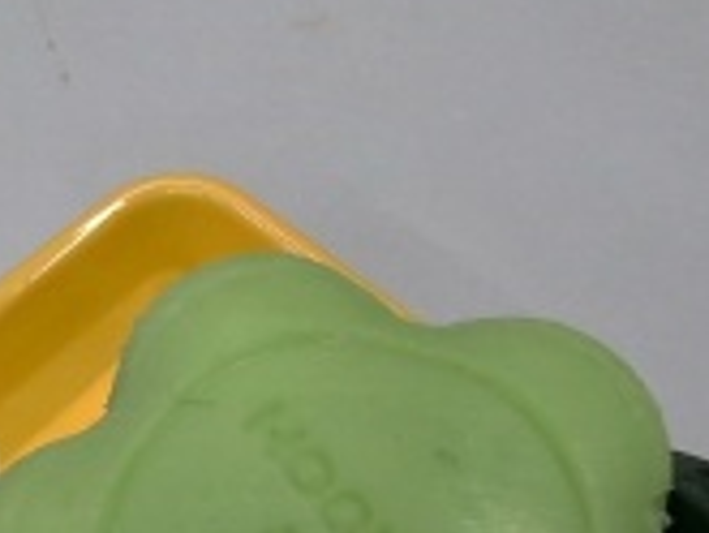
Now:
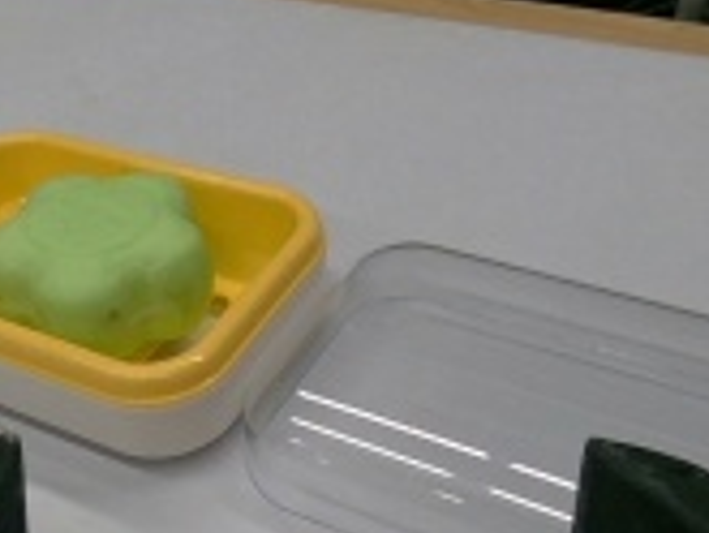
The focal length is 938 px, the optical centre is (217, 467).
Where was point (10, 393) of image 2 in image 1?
out of view
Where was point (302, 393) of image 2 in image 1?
out of view
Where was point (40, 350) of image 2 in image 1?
out of view
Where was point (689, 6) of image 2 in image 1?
out of view
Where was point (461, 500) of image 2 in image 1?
out of view
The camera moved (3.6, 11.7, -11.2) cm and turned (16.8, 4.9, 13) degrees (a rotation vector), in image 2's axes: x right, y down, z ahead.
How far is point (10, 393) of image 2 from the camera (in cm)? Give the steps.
Same point in image 1: out of view, so can't triangulate
Depth ≈ 25.9 cm
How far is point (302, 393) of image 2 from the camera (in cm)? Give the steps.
Same point in image 1: out of view, so can't triangulate
Depth ≈ 26.8 cm
